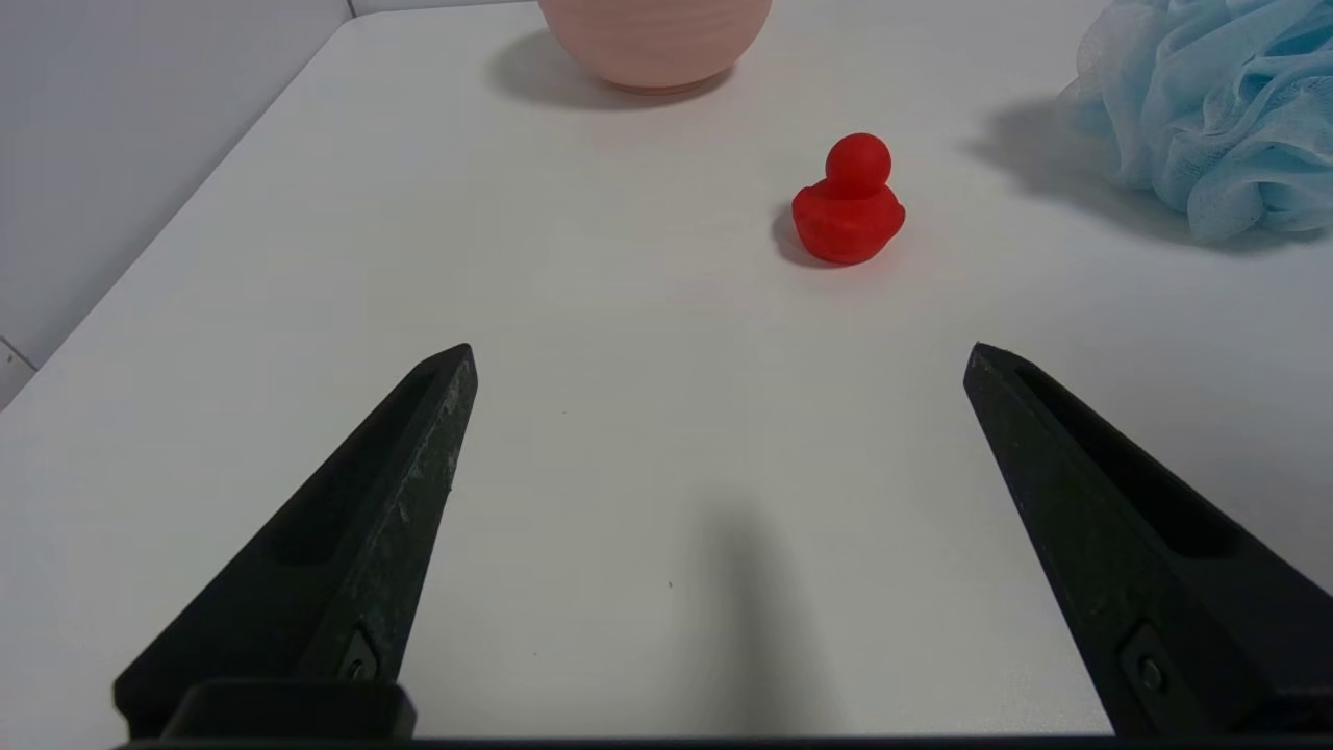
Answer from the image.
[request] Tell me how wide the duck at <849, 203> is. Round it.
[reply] About 5 centimetres across.
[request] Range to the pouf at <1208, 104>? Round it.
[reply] About 25 centimetres.
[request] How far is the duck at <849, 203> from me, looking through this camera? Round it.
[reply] The depth is 26 centimetres.
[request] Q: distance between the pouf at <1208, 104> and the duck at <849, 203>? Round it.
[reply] Looks like 14 centimetres.
